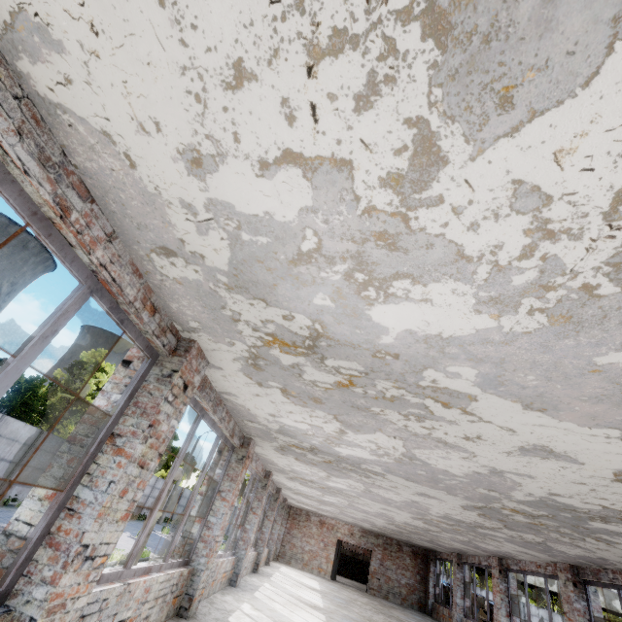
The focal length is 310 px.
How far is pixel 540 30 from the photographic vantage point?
1020 millimetres

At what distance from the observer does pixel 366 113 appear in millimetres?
1345

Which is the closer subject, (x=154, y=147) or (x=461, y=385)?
(x=154, y=147)

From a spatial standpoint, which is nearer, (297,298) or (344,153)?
(344,153)

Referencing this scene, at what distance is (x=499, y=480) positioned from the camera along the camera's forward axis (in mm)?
4891

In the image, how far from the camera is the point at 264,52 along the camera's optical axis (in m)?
1.27

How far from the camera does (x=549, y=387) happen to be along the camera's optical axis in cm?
257

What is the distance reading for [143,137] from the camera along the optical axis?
1735 millimetres

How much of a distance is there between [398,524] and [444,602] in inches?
826

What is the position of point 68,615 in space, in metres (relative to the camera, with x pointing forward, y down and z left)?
(2.62, 2.56, 2.04)

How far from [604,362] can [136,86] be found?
3311 millimetres

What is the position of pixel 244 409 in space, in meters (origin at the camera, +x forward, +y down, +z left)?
(5.59, 1.77, 1.20)

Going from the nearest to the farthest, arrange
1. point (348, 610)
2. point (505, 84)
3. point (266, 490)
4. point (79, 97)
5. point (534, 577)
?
1. point (505, 84)
2. point (79, 97)
3. point (266, 490)
4. point (348, 610)
5. point (534, 577)

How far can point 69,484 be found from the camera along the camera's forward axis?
9.00ft

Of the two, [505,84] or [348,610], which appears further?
[348,610]

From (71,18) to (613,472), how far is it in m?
5.89

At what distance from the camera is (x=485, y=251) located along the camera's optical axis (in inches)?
67.9

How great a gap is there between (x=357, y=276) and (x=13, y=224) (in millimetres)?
105096

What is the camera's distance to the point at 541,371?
2436mm

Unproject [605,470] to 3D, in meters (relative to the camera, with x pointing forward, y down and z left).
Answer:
(3.55, 1.83, -3.37)

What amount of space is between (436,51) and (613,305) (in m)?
1.70

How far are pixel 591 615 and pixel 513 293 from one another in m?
12.9

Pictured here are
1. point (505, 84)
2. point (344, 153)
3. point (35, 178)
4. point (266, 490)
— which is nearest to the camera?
point (505, 84)
